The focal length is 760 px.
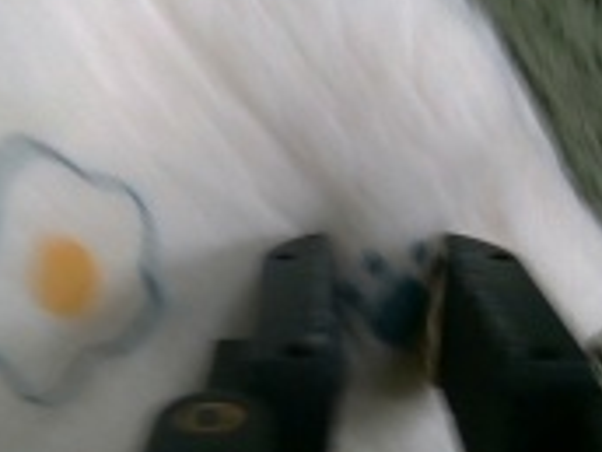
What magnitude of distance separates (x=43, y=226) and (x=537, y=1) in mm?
86

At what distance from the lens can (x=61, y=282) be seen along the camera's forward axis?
0.11m

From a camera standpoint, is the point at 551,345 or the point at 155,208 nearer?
the point at 551,345

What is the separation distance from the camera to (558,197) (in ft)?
0.43

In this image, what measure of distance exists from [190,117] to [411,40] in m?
0.04

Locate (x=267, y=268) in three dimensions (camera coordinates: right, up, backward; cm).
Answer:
(-0.4, -0.5, -9.5)

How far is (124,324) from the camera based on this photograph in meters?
0.12

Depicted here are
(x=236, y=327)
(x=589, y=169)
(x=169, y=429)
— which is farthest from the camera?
(x=589, y=169)

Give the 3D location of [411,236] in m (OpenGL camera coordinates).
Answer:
(0.015, -0.001, -0.103)

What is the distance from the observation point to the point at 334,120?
0.12 m

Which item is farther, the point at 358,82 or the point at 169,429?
the point at 358,82

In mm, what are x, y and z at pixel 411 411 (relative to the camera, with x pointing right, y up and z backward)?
(16, -27, -108)

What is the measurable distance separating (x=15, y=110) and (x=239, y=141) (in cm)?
3.2

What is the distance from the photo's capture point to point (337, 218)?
10.3 cm

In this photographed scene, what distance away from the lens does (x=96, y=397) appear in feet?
0.37

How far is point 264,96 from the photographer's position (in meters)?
0.11

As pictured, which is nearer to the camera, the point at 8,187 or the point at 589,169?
the point at 8,187

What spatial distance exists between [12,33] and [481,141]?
72mm

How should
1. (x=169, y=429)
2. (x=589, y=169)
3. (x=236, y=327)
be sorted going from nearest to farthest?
(x=169, y=429)
(x=236, y=327)
(x=589, y=169)

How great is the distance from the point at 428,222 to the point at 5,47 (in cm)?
6.3

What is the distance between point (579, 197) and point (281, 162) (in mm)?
54

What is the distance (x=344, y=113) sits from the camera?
116mm

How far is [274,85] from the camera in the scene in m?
0.11
